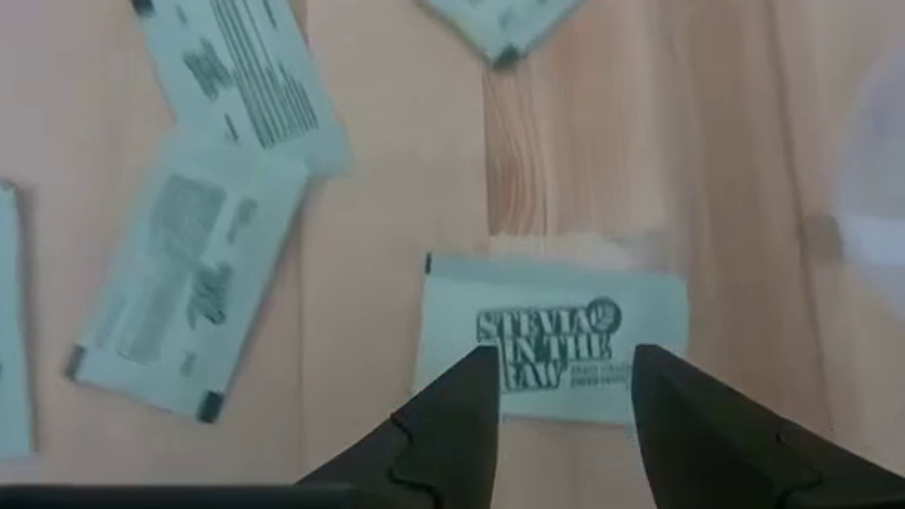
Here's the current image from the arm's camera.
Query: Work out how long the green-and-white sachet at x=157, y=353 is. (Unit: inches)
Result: 2.4 in end to end.
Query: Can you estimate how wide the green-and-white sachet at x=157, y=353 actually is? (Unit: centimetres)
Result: The green-and-white sachet at x=157, y=353: about 3.5 cm.
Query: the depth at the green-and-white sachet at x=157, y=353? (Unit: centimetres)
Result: Close to 13.4 cm.
